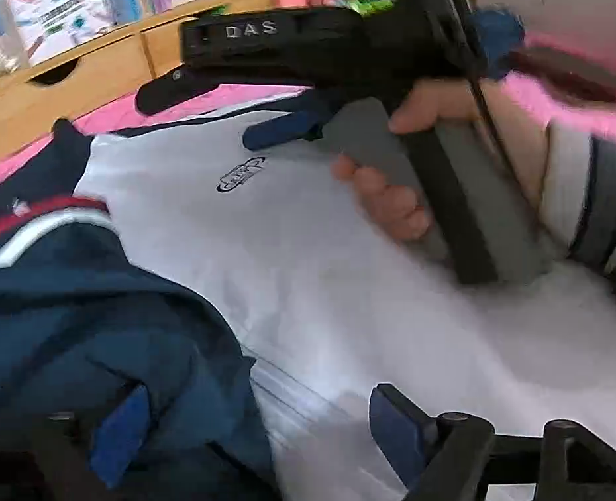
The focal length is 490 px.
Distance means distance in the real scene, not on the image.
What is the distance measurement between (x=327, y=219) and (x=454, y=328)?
0.09 m

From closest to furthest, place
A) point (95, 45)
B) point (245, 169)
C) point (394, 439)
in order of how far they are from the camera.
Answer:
point (394, 439) < point (245, 169) < point (95, 45)

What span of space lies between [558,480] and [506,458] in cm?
1.7

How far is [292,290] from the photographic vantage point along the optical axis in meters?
0.21

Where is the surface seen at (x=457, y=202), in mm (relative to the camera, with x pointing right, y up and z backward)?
(62, 20, -200)

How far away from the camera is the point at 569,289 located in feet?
0.67

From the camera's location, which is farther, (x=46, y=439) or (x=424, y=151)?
(x=424, y=151)

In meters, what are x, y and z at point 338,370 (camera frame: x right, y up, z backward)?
(0.011, -0.043, -0.176)

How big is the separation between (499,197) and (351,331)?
0.273ft

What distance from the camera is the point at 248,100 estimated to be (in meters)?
0.47

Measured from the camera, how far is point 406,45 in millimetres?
187

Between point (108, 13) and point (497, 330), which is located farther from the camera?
point (108, 13)

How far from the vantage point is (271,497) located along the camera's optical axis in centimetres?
13.6

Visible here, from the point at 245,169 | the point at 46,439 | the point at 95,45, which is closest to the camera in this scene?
the point at 46,439

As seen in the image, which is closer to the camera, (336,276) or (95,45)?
(336,276)

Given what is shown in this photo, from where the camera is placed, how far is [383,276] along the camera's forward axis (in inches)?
8.48

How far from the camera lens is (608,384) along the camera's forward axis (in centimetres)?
16.5

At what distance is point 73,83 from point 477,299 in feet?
1.58

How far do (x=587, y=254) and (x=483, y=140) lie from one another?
72 mm

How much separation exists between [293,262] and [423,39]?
0.12 metres

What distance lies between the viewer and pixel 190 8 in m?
0.59

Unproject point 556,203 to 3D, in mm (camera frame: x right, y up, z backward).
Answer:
(110, 21, -199)

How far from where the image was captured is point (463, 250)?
200 mm
